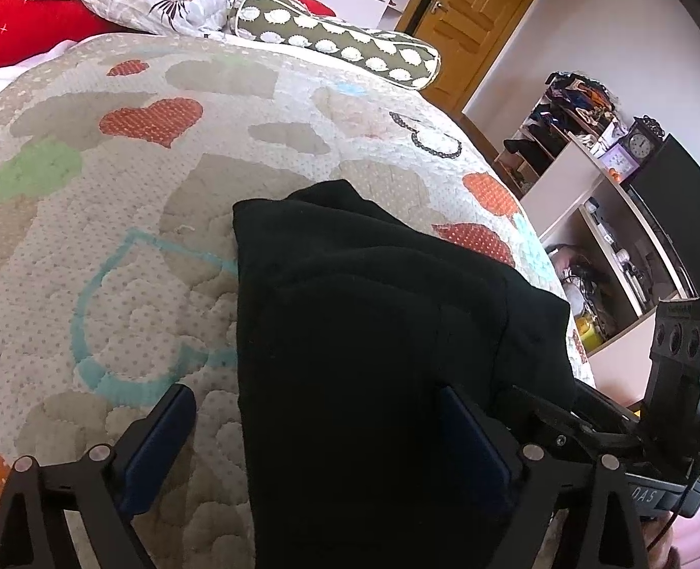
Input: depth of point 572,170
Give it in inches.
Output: 47.0 inches
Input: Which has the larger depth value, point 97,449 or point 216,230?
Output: point 216,230
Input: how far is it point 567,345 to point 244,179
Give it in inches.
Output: 12.6 inches
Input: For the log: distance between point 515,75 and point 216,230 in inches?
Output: 119.9 inches
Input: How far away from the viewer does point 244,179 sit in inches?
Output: 7.6 inches
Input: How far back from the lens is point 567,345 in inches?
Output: 10.0 inches
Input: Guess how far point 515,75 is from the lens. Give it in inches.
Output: 79.8 inches
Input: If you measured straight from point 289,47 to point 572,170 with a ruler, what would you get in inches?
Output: 56.4 inches
